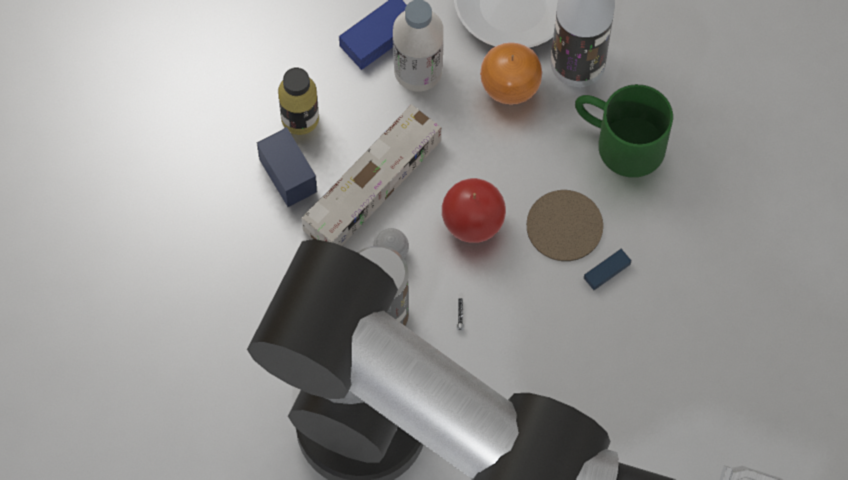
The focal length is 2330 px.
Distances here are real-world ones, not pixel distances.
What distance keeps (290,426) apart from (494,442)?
1.228 feet

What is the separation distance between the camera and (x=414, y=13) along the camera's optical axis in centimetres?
256.6

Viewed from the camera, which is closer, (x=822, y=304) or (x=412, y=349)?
(x=412, y=349)

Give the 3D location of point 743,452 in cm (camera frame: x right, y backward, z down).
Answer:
(34.5, -251.1, 22.9)

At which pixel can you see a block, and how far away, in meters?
(372, 34), 2.683 meters

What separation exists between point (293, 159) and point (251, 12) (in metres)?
0.22

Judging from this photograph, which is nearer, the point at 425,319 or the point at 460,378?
the point at 460,378

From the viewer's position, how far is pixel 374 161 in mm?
2607

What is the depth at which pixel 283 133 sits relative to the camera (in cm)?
261.1

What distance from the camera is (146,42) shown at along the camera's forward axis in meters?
2.71

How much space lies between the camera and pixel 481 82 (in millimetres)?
2656

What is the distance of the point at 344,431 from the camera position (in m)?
2.36

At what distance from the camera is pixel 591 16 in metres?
2.54

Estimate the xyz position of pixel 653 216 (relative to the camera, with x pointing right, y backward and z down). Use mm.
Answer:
(258, -2621, -26)

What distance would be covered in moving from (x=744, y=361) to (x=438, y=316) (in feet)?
1.11

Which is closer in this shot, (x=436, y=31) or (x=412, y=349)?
(x=412, y=349)

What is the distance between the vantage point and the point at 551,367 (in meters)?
2.55

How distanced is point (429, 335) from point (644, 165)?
1.019ft
